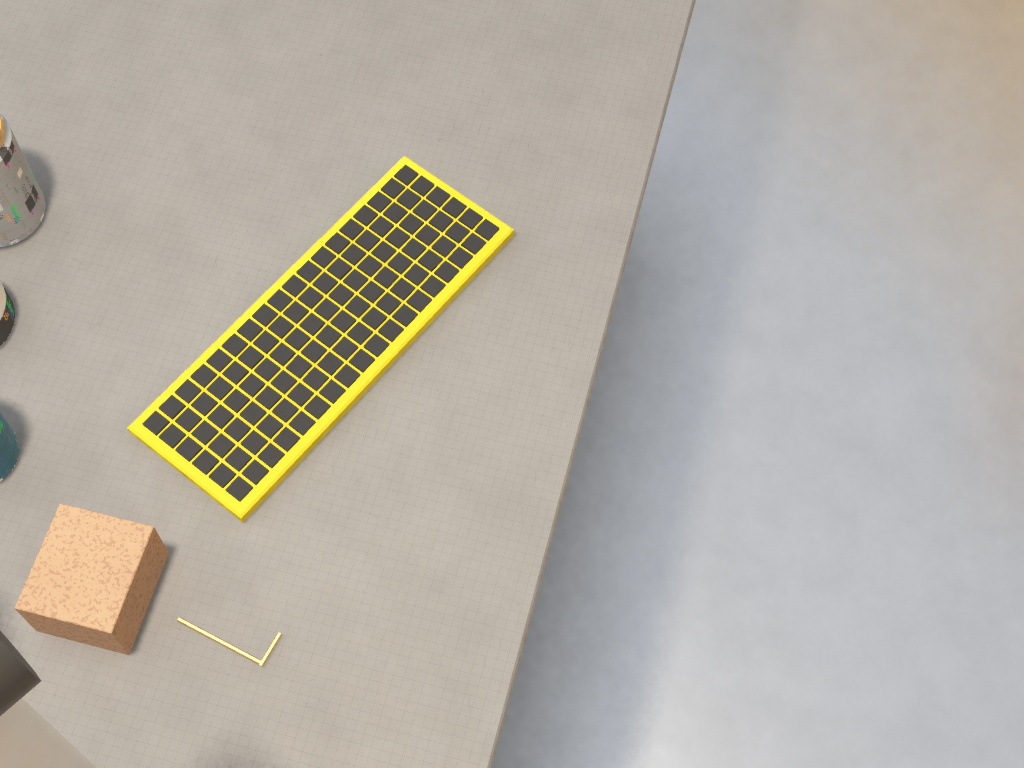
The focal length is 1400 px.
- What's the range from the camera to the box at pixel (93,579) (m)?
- Roughly 1.06 m
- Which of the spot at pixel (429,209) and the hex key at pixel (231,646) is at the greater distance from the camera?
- The spot at pixel (429,209)
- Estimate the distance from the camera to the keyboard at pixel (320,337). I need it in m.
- Roughly 1.21 m
